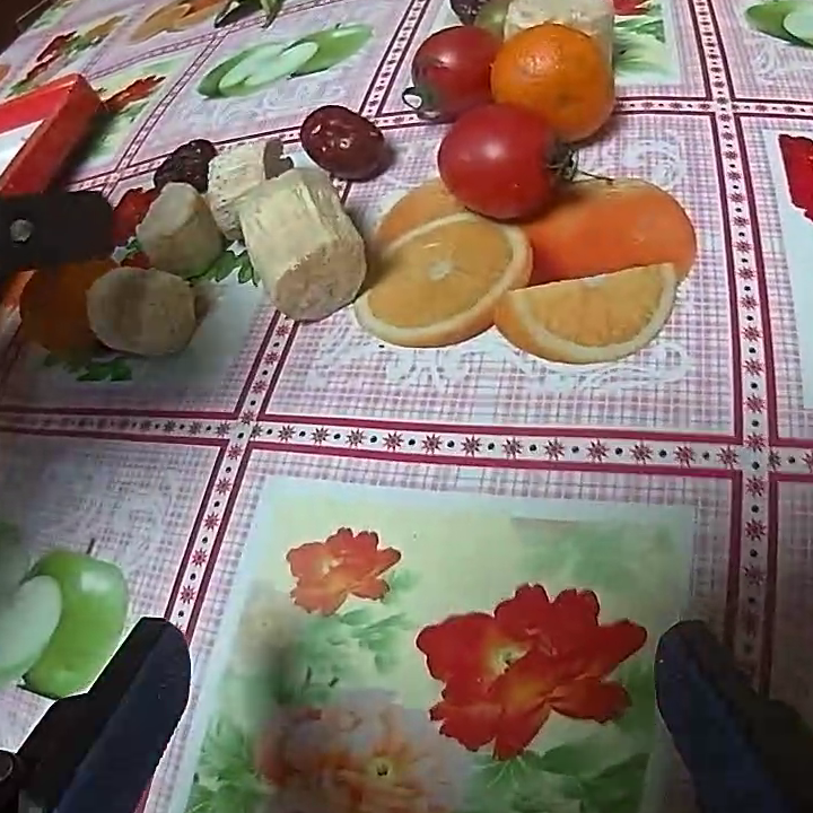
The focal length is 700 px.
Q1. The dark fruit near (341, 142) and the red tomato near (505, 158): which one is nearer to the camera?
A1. the red tomato

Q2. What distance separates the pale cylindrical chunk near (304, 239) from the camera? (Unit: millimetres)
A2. 167 mm

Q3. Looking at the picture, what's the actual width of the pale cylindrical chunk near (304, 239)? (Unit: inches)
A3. 1.1 in

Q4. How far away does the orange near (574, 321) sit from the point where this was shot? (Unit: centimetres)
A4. 16.0 cm

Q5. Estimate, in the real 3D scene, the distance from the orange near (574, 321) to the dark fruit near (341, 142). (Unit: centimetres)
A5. 9.4 cm

